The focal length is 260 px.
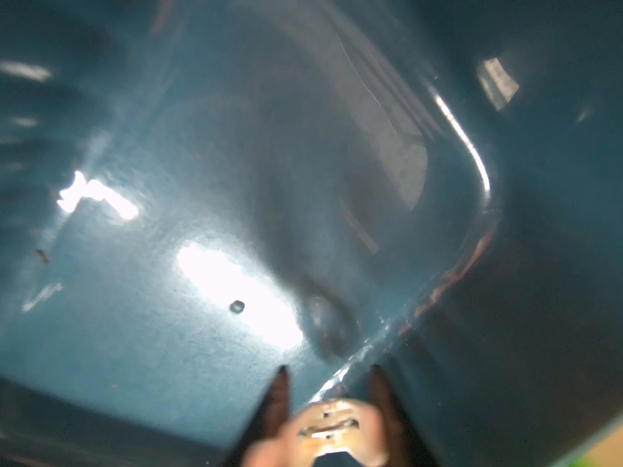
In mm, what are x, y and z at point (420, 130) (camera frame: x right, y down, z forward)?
(40, -35, 93)

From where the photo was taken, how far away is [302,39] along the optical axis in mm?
78

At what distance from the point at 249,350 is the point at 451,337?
0.299 feet

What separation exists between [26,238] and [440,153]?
0.14 metres

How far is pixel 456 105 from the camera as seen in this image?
89mm

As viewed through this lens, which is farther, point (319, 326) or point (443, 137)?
point (319, 326)

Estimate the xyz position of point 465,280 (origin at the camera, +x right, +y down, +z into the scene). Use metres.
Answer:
(0.069, 0.019, 0.111)

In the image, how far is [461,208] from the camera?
0.11 m

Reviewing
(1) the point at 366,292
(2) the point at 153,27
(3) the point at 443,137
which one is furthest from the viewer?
(1) the point at 366,292

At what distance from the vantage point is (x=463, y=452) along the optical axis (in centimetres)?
8.9

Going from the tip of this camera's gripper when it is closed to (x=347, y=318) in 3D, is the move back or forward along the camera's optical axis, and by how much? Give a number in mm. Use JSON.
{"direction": "forward", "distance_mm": 29}

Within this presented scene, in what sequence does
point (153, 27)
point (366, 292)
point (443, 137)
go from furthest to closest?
point (366, 292)
point (443, 137)
point (153, 27)

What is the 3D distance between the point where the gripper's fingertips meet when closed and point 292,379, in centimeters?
4.9

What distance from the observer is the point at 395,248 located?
112 millimetres

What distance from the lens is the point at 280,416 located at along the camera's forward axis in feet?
0.28

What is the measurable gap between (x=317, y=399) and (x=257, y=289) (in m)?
0.07

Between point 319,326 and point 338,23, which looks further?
point 319,326

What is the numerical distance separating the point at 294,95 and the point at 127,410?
0.15m

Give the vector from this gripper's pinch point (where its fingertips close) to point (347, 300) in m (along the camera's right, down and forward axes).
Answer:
(0.010, -0.020, 0.025)

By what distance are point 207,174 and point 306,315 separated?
7.0 cm

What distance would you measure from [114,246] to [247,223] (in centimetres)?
4.7

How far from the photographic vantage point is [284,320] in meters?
0.12

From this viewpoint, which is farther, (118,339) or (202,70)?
(118,339)

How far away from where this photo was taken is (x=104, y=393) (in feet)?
0.41

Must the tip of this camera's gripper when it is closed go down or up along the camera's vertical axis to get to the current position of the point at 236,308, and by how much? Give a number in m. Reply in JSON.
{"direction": "up", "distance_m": 0.019}

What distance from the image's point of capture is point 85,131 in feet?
0.27

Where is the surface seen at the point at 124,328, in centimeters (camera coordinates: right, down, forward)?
(-7.5, 3.6, 11.2)
